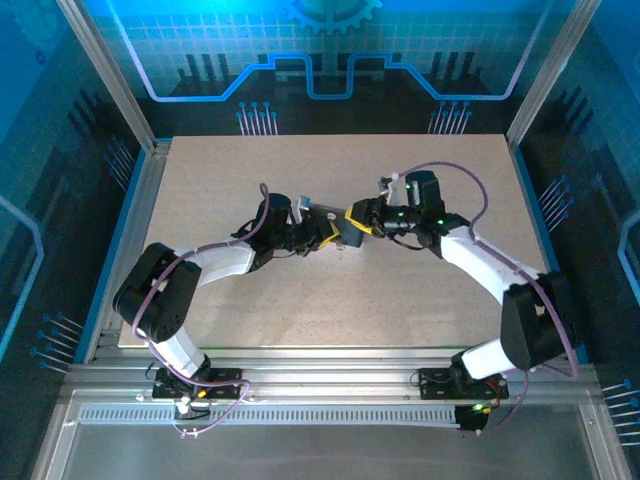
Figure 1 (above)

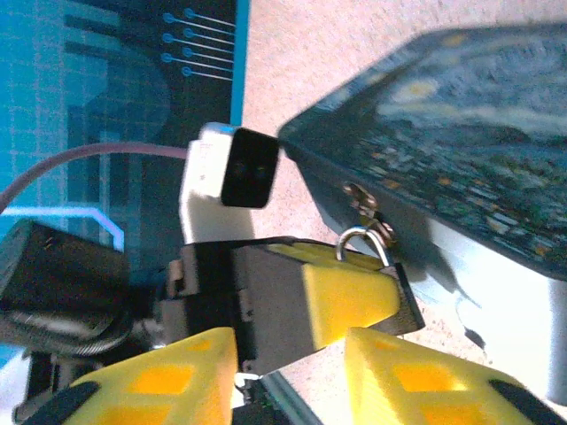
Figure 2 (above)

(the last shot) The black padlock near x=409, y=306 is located 0.068m from the end effector's fingertips.
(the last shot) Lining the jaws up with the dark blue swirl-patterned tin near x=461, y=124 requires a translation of 0.068m right and 0.044m up.
